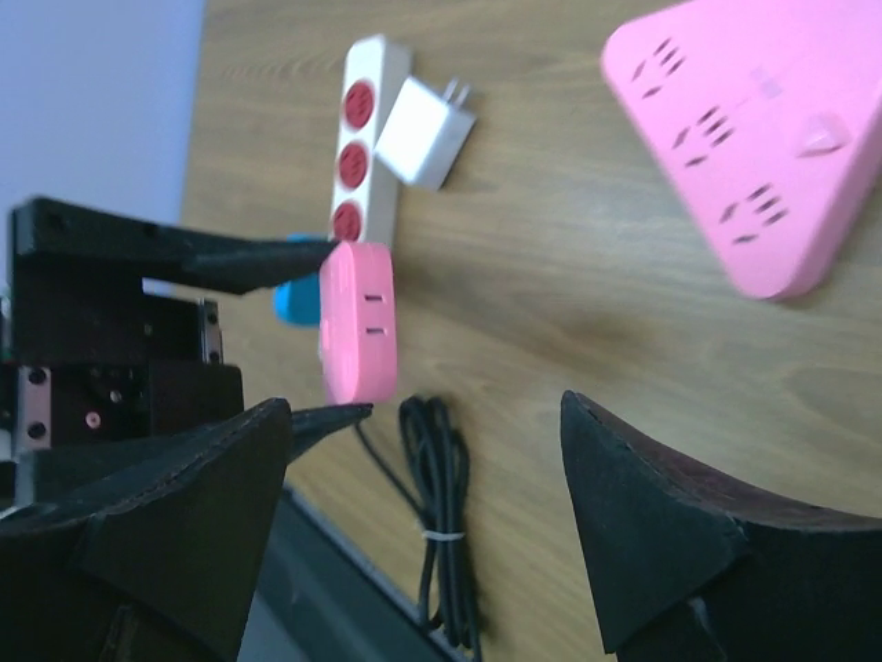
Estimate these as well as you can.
**Tell me if the pink plug at x=357, y=320 is up or down from the white power strip at x=365, y=131 in this photo.**
Down

**Keeping the pink plug at x=357, y=320 where it is, which way must the pink triangular socket block at x=751, y=131 be moved to reach it, right or left?**
Left

**camera-relative depth of the white power strip at x=365, y=131 versus the pink triangular socket block at x=751, y=131: closer or farther?**
Farther

**Would you say the white power strip at x=365, y=131 is to the right of my fingertips? (yes/no)**
No

**For reaching the pink triangular socket block at x=751, y=131, does the pink plug at x=357, y=320 go up or down in the picture?**
Up

**To get to the white power strip at x=365, y=131, which way along the depth axis does the pink plug at x=357, y=320 move, closer to the camera or farther from it?**
Farther

